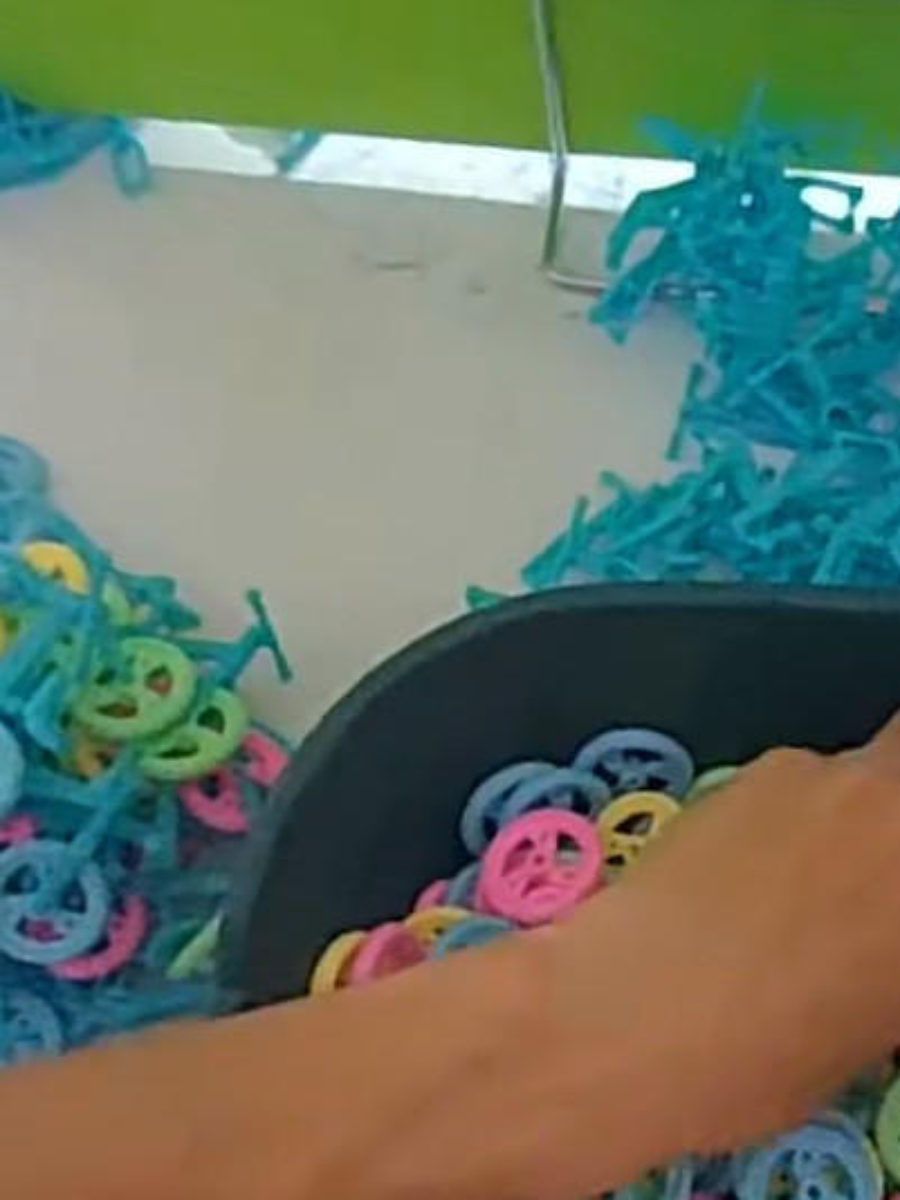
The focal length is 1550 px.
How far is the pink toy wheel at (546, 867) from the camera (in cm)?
37.0
